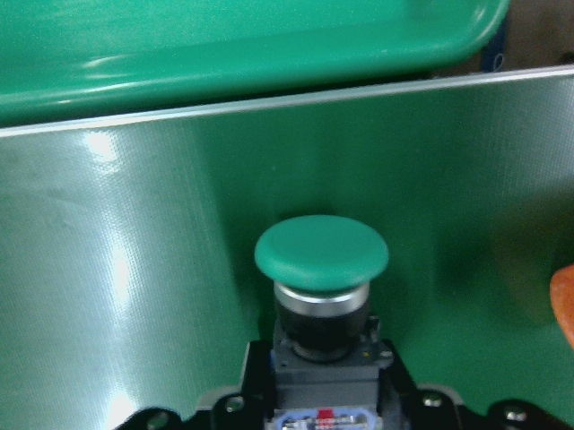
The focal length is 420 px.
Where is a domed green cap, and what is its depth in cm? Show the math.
Position in the image: (314, 253)
Edges: (255, 253), (387, 253)
Size in pixels = 387 - 255 = 132 px
Actual size: about 4.0 cm
Depth = focal length * actual size / size in pixels = 420 * 4.0 / 132 = 12.7 cm
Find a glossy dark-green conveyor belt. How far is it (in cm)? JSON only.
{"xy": [136, 296], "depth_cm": 14.6}
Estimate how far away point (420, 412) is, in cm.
10.6
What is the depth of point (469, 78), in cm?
12.9
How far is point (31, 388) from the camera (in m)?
0.156
